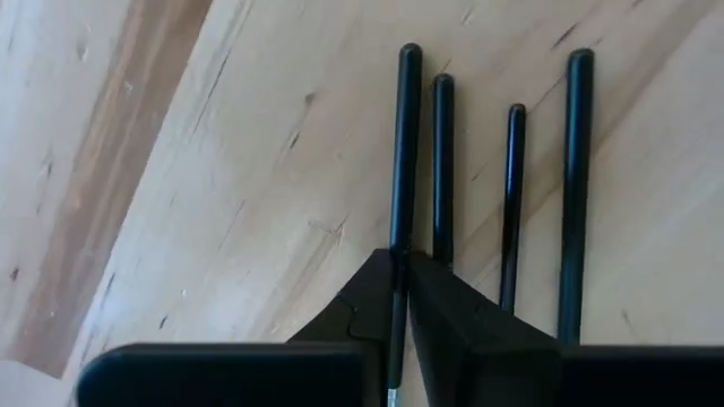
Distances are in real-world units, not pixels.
dist the spot at (420, 133) to the spot at (654, 211)? -> ~6.0 centimeters.
Which one is closer to the lens, the spot at (109, 306) or the spot at (654, 211), in this image? -> The spot at (654, 211).
In this image, which is closer: the spot at (50, 380) or the spot at (612, 249)? -> The spot at (612, 249).
Could you work out the distance between the spot at (707, 40) and the spot at (109, 306)? -> ~16.8 centimeters.
How far do you reckon the spot at (50, 380) is from the spot at (318, 286)? -> ~10.9 centimeters.
The spot at (318, 286): more than 21 centimeters from the lens or not? Yes or no? -> No.
